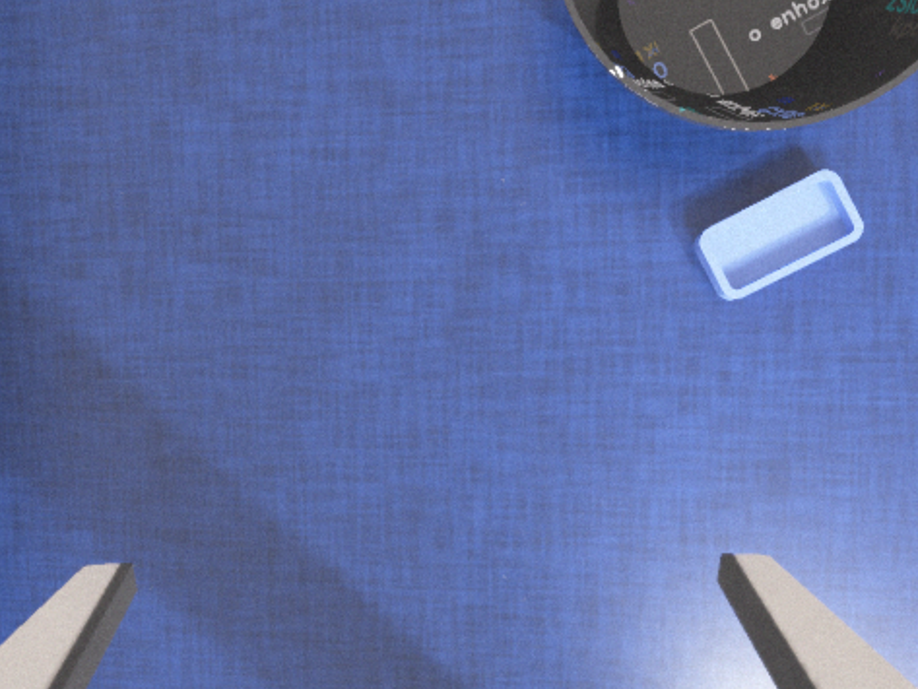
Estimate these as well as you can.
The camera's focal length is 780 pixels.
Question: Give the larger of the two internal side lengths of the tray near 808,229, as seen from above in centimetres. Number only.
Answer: 6.3

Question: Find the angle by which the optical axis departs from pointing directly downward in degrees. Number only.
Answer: 4

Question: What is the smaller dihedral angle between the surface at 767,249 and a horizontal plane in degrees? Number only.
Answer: 0

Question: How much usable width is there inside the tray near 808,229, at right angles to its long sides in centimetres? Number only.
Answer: 2.9

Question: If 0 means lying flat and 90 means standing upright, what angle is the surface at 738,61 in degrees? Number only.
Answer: 0

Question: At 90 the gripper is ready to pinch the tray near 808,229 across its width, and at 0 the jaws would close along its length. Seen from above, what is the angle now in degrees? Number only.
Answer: 27

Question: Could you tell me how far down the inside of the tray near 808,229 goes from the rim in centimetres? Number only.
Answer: 0.9

